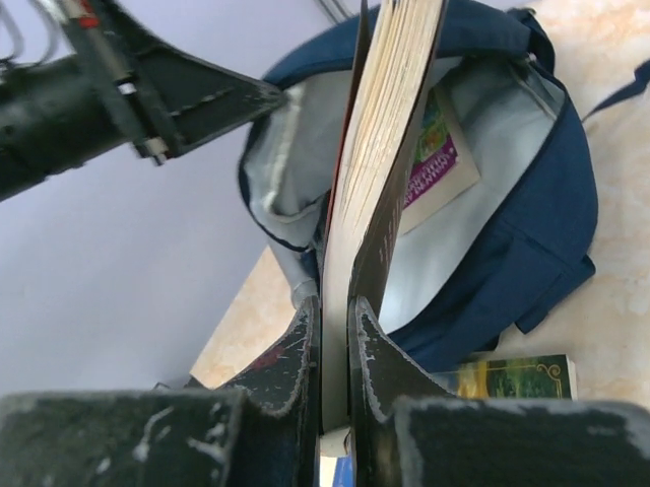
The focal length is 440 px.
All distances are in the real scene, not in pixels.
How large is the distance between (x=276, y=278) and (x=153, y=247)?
0.198 m

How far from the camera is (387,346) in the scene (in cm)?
10.0

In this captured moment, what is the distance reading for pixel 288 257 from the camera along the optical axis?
61.0 centimetres

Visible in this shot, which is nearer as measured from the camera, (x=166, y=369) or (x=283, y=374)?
(x=283, y=374)

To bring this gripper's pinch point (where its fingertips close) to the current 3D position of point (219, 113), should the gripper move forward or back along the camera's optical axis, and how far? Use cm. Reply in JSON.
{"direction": "forward", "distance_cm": 13.8}

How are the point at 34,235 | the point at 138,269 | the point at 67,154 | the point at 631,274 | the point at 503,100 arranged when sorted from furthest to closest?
the point at 138,269 → the point at 34,235 → the point at 503,100 → the point at 631,274 → the point at 67,154

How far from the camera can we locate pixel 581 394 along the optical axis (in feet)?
1.010

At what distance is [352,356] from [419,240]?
0.385 metres

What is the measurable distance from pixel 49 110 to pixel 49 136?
14mm

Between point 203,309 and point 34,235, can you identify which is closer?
point 34,235

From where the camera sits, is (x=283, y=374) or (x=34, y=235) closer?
(x=283, y=374)

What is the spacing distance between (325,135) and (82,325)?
1.618 feet

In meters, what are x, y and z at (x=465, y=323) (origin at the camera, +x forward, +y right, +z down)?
(0.324, 0.106, 0.060)

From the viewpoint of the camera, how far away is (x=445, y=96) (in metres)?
0.491

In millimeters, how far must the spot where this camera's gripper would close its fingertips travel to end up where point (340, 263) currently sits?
18

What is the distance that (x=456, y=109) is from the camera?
48.6cm

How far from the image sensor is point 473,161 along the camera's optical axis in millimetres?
434

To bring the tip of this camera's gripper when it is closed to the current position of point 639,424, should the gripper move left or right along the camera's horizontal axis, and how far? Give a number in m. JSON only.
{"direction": "right", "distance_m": 0.019}

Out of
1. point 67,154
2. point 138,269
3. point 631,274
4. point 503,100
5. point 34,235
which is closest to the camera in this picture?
point 67,154

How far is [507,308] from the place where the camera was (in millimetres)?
310

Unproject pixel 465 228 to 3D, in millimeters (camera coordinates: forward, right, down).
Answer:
(419, 137, -14)

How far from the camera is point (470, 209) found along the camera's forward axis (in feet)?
1.403

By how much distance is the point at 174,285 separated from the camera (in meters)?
0.717

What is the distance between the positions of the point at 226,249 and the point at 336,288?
0.648 meters

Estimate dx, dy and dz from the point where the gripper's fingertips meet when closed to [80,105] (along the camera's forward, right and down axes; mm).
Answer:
(104, -142, -99)

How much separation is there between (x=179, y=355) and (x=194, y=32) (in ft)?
1.693

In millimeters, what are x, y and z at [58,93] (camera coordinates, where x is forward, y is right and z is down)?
(250, -147, -83)
